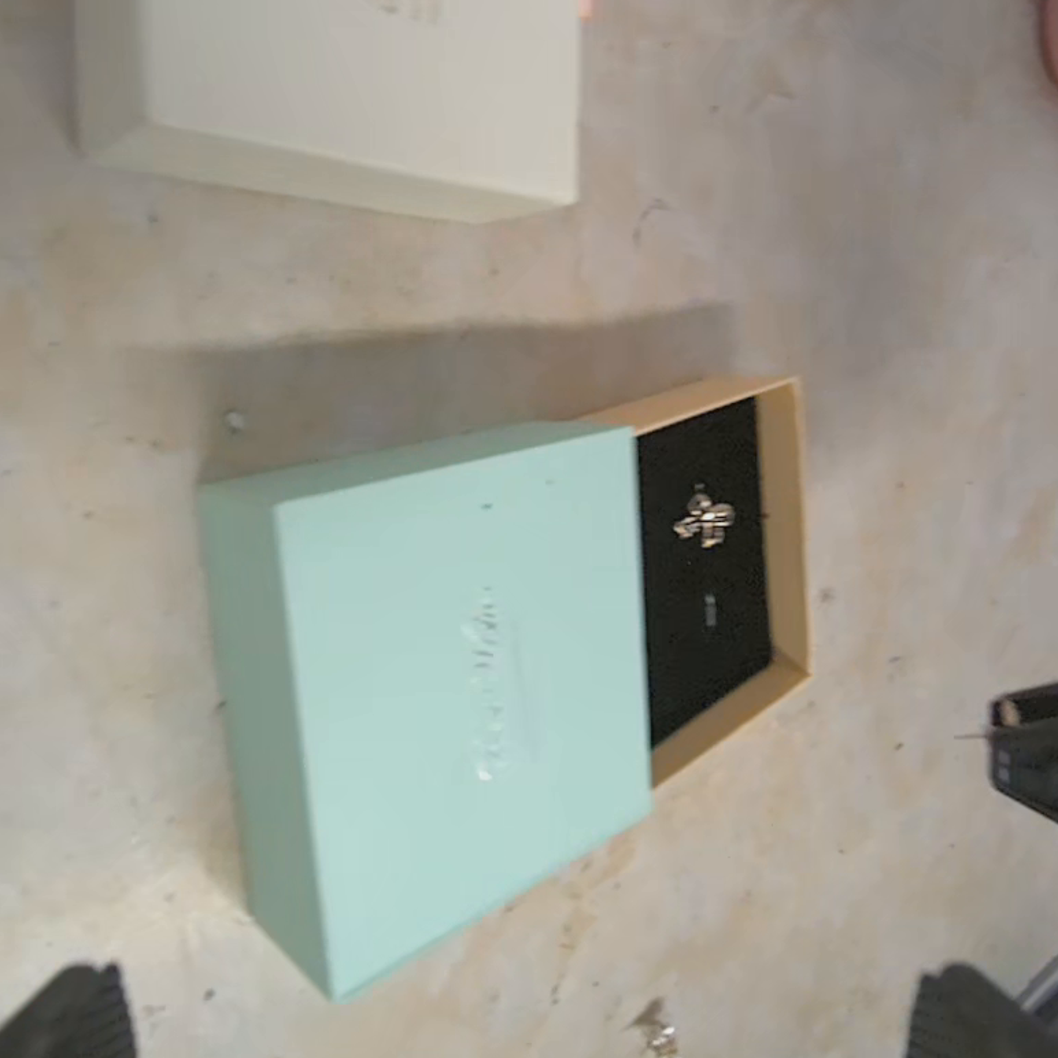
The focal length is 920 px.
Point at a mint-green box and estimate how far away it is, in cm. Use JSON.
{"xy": [428, 580], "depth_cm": 17.7}
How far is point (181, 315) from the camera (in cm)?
17.9
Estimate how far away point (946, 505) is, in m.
0.40
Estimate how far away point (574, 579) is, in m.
0.20
